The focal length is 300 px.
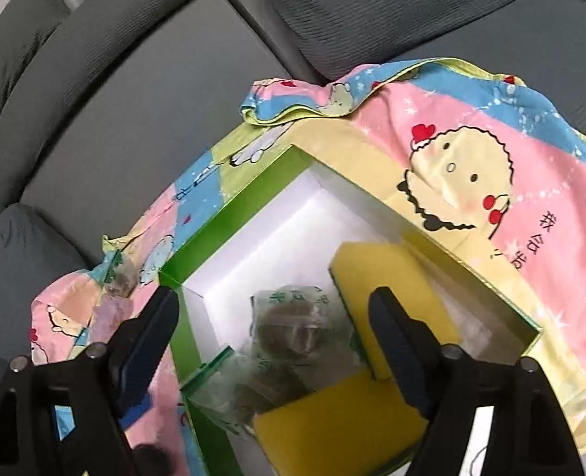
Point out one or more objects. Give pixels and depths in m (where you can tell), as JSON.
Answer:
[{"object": "blurred purple puff", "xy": [114, 308], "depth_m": 0.418}, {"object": "bagged scrubber", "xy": [293, 328], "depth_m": 0.207}, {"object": "grey sofa seat", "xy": [177, 66], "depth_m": 0.525}, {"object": "blanket", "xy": [540, 236]}, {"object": "green box", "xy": [235, 207], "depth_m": 0.306}]

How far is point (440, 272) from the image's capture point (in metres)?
0.183

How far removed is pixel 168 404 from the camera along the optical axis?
11.34 inches

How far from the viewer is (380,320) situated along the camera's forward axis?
0.341ft

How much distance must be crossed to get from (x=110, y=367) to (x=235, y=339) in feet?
0.769

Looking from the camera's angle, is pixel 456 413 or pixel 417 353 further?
pixel 417 353

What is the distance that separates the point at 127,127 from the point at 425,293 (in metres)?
0.669

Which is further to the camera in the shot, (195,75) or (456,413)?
(195,75)

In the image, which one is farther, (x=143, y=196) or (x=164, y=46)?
(x=143, y=196)

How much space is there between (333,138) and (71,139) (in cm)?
62.5

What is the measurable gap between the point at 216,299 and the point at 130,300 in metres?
0.235

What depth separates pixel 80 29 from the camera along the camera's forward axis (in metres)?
0.395

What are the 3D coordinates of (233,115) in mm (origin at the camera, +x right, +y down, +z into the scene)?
(-129, -267, 600)

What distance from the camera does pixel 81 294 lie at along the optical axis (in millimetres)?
577

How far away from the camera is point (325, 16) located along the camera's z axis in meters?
0.382

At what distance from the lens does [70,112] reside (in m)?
0.518

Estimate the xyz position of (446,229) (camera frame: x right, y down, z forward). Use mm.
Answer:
(137, -5, 241)

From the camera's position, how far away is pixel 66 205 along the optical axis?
2.058 ft
